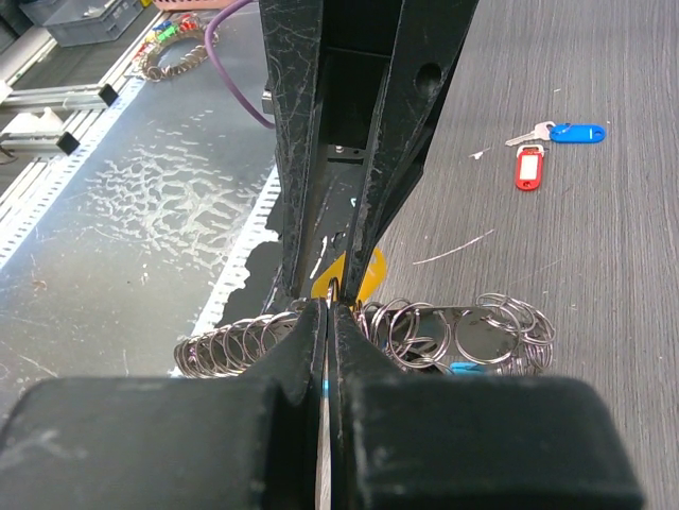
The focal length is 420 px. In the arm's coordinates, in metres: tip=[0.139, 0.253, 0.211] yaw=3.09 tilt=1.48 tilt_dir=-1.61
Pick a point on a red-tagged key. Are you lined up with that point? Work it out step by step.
Red-tagged key: pixel (527, 167)
Spot straight below the gripper: (390, 433)
Error right in the picture ≈ 0.153 m
Error up in the picture ≈ 0.231 m
Picture right, in the arm's axes = (cos(yaw), sin(yaw)) = (cos(3.09), sin(3.09)) = (-0.999, 0.052)
Picture up, in the arm's axes = (-sin(yaw), cos(yaw)) = (-0.052, -0.999)
Move = error right × picture right + error up × picture up = 0.153 × (-0.999, 0.052) + 0.231 × (-0.052, -0.999) = (-0.165, -0.223) m
Target = tip + move = (0.139, 0.253) + (-0.165, -0.223) = (-0.026, 0.030) m
Distance to move = √((-0.165)² + (-0.223)²) = 0.277 m
Lined up (within 0.02 m)? 0.277 ≥ 0.02, so no
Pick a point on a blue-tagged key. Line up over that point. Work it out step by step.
Blue-tagged key: pixel (572, 133)
Spot straight below the gripper: (390, 433)
Error right in the picture ≈ 0.206 m
Error up in the picture ≈ 0.267 m
Picture right, in the arm's axes = (cos(yaw), sin(yaw)) = (cos(3.09), sin(3.09)) = (-0.999, 0.052)
Picture up, in the arm's axes = (-sin(yaw), cos(yaw)) = (-0.052, -0.999)
Move = error right × picture right + error up × picture up = 0.206 × (-0.999, 0.052) + 0.267 × (-0.052, -0.999) = (-0.220, -0.256) m
Target = tip + move = (0.139, 0.253) + (-0.220, -0.256) = (-0.081, -0.003) m
Distance to move = √((-0.220)² + (-0.256)²) = 0.338 m
Lined up already (within 0.02 m)? 0.338 ≥ 0.02, so no
